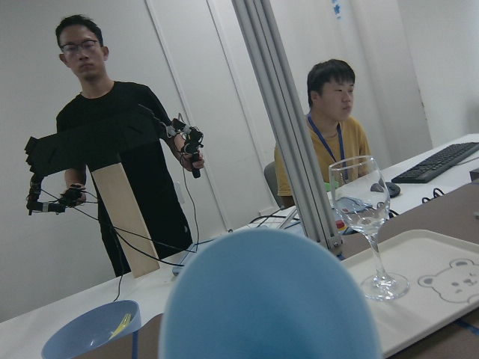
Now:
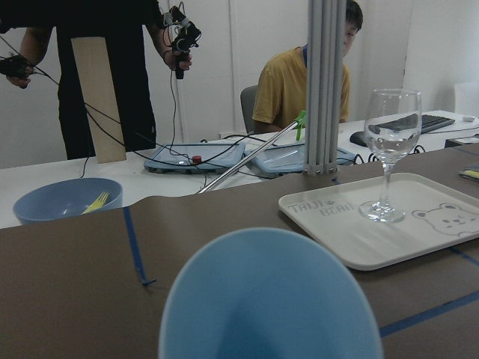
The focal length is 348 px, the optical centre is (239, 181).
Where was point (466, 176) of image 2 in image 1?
out of view
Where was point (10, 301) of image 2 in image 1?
out of view
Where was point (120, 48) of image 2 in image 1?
[136, 167]
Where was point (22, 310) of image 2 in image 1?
out of view
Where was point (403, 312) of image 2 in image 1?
out of view
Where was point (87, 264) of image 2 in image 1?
out of view
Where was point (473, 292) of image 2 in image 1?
out of view
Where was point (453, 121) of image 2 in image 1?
out of view
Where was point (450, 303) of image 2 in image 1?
out of view
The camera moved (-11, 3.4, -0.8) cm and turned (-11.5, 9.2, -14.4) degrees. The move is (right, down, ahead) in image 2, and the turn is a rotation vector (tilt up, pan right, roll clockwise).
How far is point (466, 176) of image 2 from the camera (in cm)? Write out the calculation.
Match in image 1: out of view, so can't triangulate
Depth by eye ≈ 76.6 cm
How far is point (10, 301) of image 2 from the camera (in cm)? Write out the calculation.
Match in image 1: out of view, so can't triangulate
Depth by eye ≈ 42.6 cm
